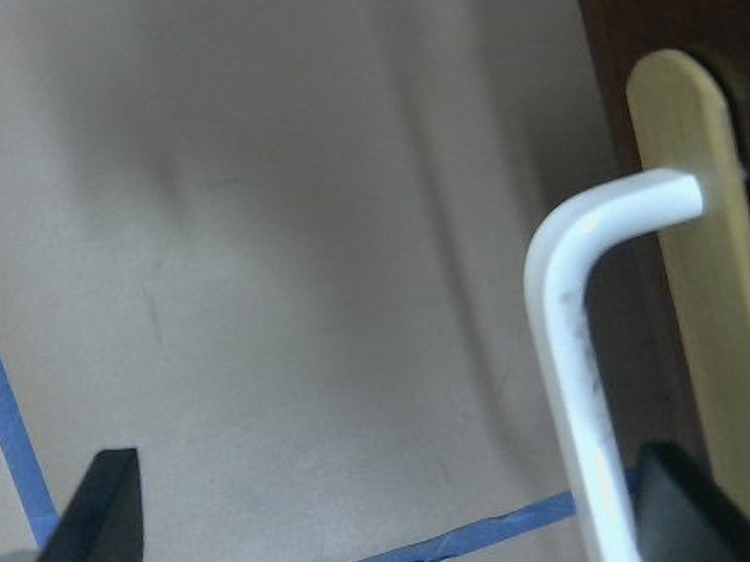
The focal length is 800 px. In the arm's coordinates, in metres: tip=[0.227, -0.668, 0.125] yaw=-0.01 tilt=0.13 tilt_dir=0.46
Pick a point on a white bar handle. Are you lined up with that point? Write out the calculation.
White bar handle: pixel (611, 214)
Spot straight below the gripper: (316, 316)
Gap right in the image: about 0.048 m
Gap up in the image: about 0.048 m
Image right, in the arm's axes = (cos(yaw), sin(yaw)) = (cos(-0.01), sin(-0.01)) = (1.000, -0.010)
Image up, in the arm's axes = (-sin(yaw), cos(yaw)) = (0.010, 1.000)
Move = gap right * image right + gap up * image up = 0.048 * (1.000, -0.010) + 0.048 * (0.010, 1.000) = (0.048, 0.048) m
New position = tip + move = (0.227, -0.668) + (0.048, 0.048) = (0.275, -0.620) m
Length of the move = sqrt(0.048^2 + 0.048^2) = 0.068 m
Lined up (within 0.02 m)? 0.068 >= 0.02, so no
